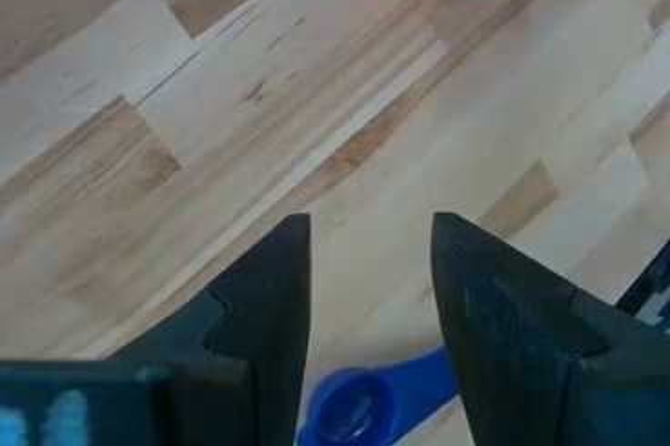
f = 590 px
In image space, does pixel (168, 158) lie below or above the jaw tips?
above
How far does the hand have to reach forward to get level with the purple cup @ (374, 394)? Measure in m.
0.16 metres
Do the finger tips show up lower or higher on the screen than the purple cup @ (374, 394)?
higher
